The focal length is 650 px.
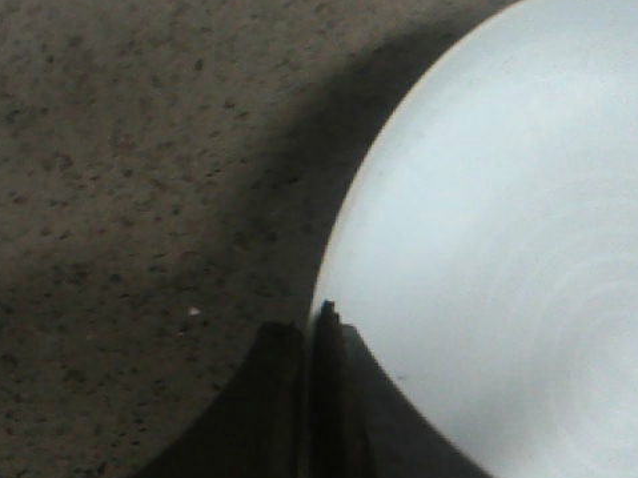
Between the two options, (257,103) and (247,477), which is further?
(257,103)

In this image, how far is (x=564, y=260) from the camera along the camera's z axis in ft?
0.57

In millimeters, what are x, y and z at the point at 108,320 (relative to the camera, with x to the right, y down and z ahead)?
(-54, 21, 168)

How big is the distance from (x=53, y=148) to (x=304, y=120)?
2.68 inches

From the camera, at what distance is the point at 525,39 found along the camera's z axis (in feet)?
0.52

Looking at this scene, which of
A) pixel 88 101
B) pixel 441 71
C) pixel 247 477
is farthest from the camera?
pixel 88 101

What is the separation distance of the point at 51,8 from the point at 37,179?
0.05 metres

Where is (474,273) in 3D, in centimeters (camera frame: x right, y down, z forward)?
(3.9, 0.9, 16.5)

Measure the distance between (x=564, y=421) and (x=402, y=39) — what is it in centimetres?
11.9

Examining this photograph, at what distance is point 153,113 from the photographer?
0.582 feet

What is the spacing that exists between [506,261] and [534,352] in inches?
1.01

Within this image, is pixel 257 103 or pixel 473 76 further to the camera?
pixel 257 103

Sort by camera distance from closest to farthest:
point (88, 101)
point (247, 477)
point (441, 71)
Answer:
1. point (247, 477)
2. point (441, 71)
3. point (88, 101)

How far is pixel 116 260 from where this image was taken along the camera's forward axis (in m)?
0.17

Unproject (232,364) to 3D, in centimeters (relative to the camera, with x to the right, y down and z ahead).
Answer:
(-2.3, 3.3, 17.4)

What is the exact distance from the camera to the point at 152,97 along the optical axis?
178mm

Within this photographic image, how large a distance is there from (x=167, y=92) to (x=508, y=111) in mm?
91

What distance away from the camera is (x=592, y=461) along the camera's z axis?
0.591 feet

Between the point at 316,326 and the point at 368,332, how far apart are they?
2.2cm

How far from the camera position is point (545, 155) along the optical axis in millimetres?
171

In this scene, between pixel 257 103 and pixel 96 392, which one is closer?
pixel 96 392

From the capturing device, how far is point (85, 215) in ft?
0.56

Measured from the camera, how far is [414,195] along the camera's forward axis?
0.16 meters
